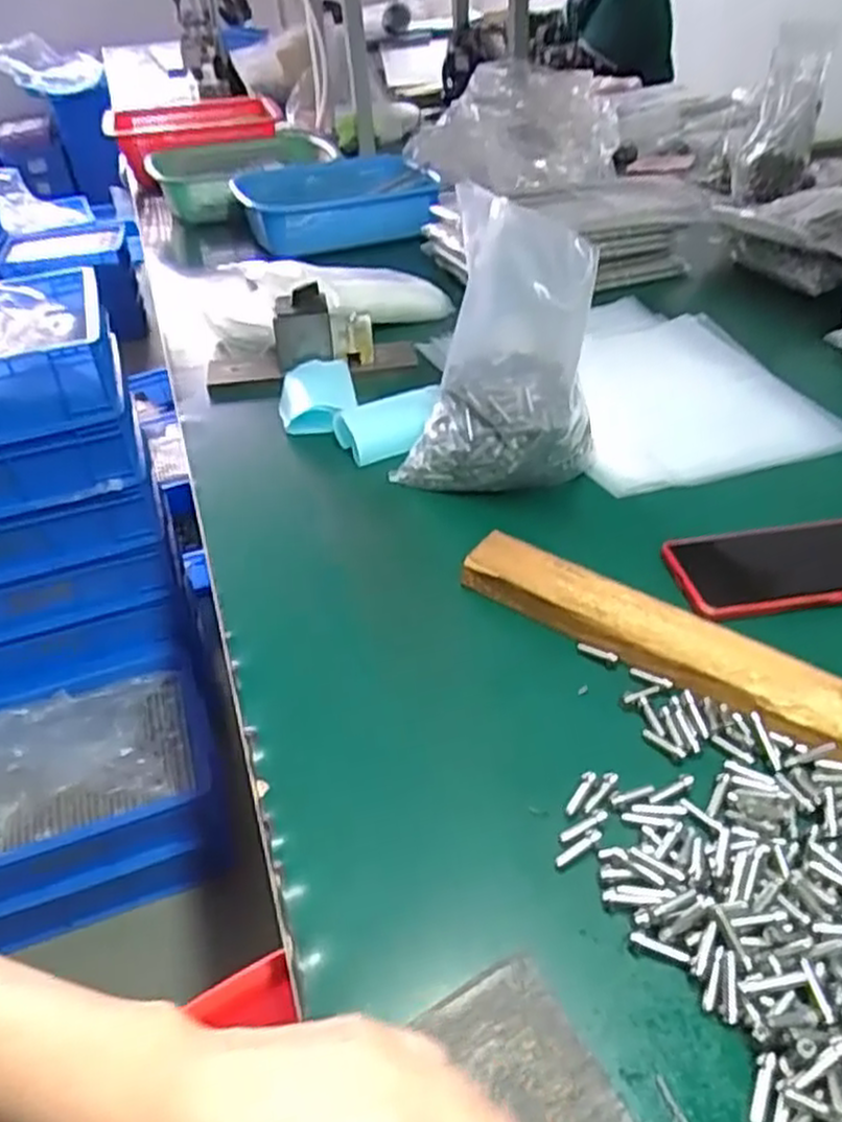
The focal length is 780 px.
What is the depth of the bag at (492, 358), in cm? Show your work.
Opposite edges: (531, 209), (465, 494)
Real span ≈ 21.9 cm
Apparent span = √((531 - 465)² + (494 - 209)²) = 293 px
Depth = focal length · real span / apparent span = 780 · 21.9 / 293 = 58.3 cm
